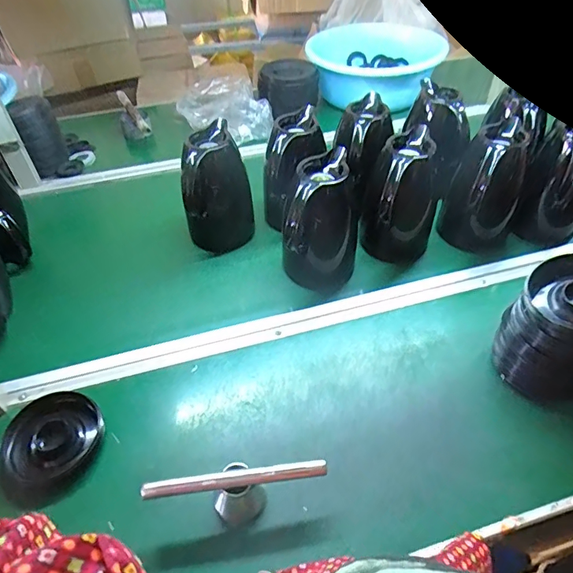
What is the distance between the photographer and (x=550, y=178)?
31.14 inches

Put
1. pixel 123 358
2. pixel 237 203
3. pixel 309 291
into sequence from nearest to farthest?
pixel 123 358 → pixel 309 291 → pixel 237 203

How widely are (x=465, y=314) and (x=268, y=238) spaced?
1.224ft

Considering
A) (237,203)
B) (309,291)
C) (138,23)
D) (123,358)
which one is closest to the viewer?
(123,358)

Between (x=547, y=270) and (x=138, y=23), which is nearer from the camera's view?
(x=547, y=270)

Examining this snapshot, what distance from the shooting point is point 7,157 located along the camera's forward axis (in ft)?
2.99

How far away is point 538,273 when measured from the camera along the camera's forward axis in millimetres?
578

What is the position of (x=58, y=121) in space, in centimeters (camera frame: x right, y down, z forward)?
(-54.4, -39.3, 104.7)

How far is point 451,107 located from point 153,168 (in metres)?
0.66

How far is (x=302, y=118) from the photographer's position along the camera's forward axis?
80.6 cm

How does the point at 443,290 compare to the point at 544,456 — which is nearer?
the point at 544,456

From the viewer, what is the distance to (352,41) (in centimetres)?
137.1

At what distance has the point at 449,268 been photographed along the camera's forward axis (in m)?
0.82

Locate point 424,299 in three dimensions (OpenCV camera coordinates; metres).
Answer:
(0.234, 0.022, 0.755)

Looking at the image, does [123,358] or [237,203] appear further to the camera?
[237,203]

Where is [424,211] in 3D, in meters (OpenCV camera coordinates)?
(0.240, -0.131, 0.778)

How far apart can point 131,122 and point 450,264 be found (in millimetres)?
862

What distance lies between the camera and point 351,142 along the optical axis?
77.2 cm

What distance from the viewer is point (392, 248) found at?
793 mm

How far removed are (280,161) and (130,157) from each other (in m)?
0.63

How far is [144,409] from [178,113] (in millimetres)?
867

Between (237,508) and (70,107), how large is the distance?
1465mm

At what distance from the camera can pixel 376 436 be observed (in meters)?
0.59
